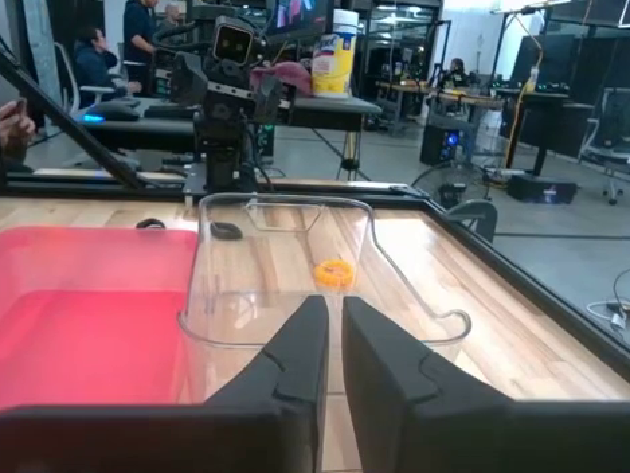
For my depth test, please say which of point [372, 113] and point [548, 239] is the farther object. point [548, 239]
Depth check: is point [474, 70] in front of point [609, 46] from the camera's point of view? no
nearer the camera? point [542, 437] or point [315, 58] point [542, 437]
Please report the distance between the lens and point [124, 221]. about 62.4 centimeters
Please estimate how far point [315, 58] lies from point [372, 113]. about 22.4 centimeters
Report the point-to-point distance between point [542, 437] and point [474, 70]. about 525.0 centimeters
Straight-line distance, point [548, 239] to point [124, 221]? about 329.0 centimeters
